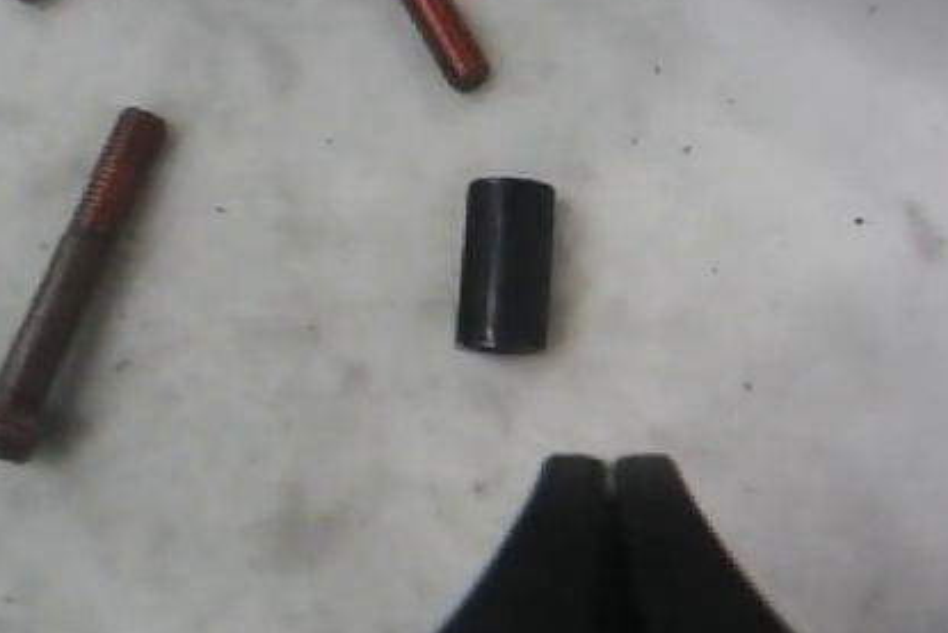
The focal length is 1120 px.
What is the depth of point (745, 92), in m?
0.22
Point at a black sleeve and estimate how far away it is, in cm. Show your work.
Location: (501, 261)
Edges: (500, 355), (514, 179)
Apparent span = sqrt((514 - 500)**2 + (355 - 179)**2) = 177 px
Physical span ~ 3.2 cm
Depth = focal length * physical span / apparent span = 1120 * 3.2 / 177 = 20.2 cm
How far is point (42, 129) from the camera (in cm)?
22.7
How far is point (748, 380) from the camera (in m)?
0.21
